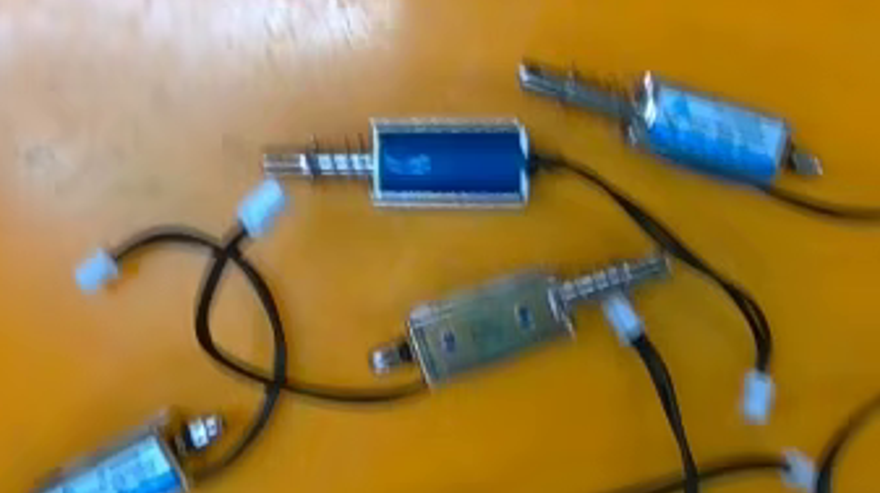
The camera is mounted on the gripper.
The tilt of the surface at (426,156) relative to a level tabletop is 4°.
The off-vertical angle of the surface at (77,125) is 89°.
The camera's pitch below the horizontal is 88°.
